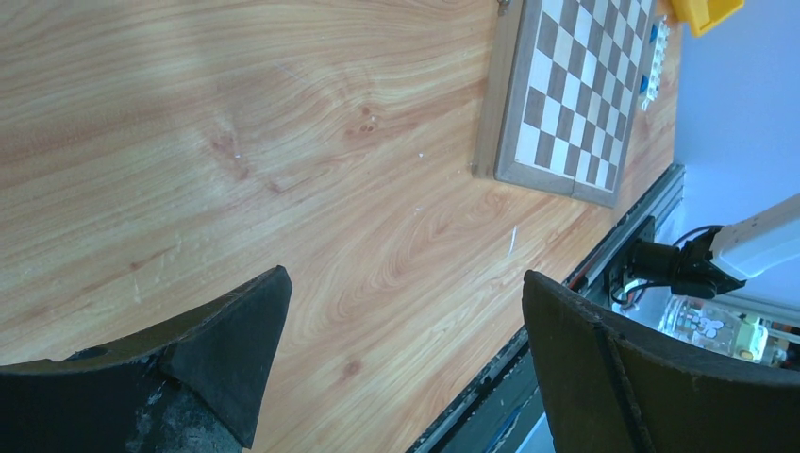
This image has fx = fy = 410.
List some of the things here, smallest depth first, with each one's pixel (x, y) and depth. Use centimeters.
- checkered chess board box: [574, 91], 39.4 cm
- clear plastic container: [705, 325], 88.5 cm

